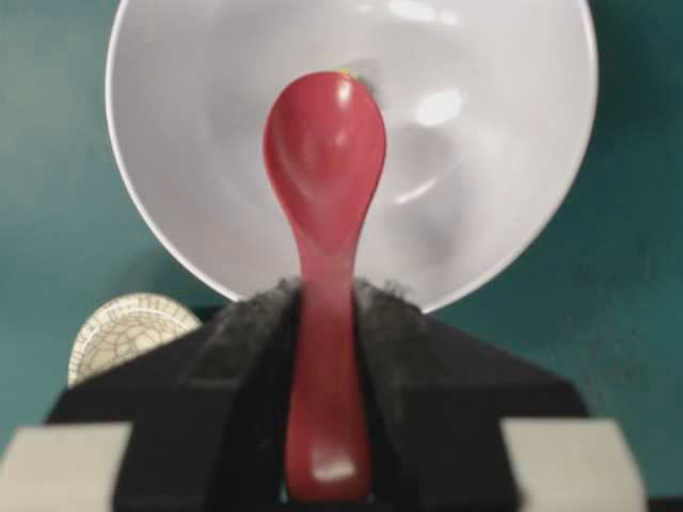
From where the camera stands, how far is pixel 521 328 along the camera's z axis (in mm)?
264

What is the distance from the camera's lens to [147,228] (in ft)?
0.943

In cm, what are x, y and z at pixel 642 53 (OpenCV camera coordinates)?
(11.2, -7.8, 25.3)

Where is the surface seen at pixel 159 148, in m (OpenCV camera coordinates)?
(-0.059, -0.039, 0.232)

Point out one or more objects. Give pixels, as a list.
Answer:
- spoon [324,192]
- yellow hexagonal prism block [366,81]

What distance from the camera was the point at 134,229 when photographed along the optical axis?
0.288 meters

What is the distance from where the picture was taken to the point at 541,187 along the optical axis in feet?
0.669

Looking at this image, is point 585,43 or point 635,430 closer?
point 585,43

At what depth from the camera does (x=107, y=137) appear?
0.289 meters

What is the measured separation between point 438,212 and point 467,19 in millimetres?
68

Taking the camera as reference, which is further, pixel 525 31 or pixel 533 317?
pixel 533 317

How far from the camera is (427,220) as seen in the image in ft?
0.791

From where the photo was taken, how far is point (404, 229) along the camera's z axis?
24.3cm

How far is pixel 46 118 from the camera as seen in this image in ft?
0.962

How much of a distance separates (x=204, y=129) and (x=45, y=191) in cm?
9.3

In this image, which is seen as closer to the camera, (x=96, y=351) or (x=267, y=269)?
(x=267, y=269)

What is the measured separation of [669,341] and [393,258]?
11.0 cm

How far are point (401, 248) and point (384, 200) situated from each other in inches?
0.95
